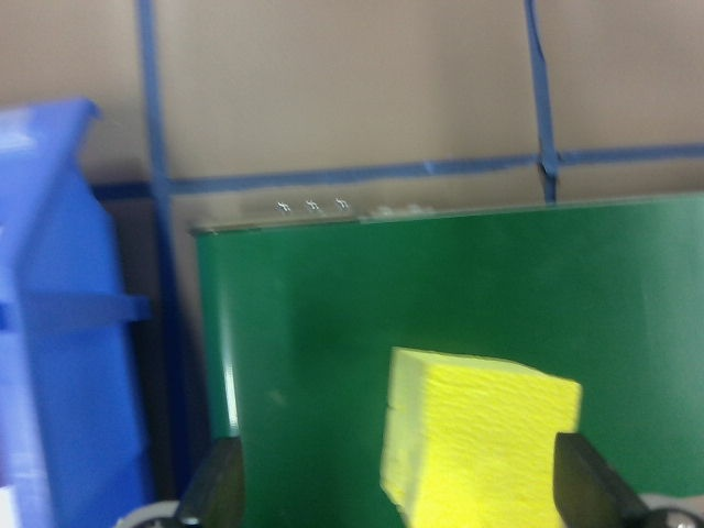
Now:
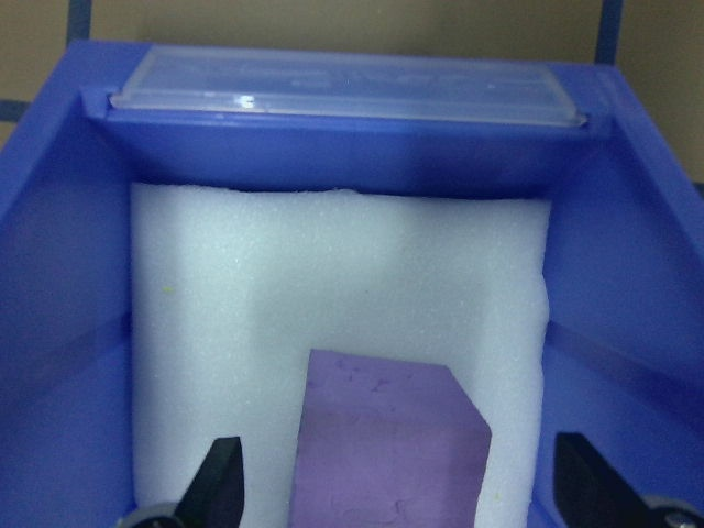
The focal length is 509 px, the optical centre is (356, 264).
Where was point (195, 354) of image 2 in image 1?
out of view
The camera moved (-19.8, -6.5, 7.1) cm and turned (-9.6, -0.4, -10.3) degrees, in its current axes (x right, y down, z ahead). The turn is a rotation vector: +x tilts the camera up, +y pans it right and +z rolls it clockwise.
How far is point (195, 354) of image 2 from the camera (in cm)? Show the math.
Match in image 1: out of view, so can't triangulate
Depth by eye ≈ 21.6 cm
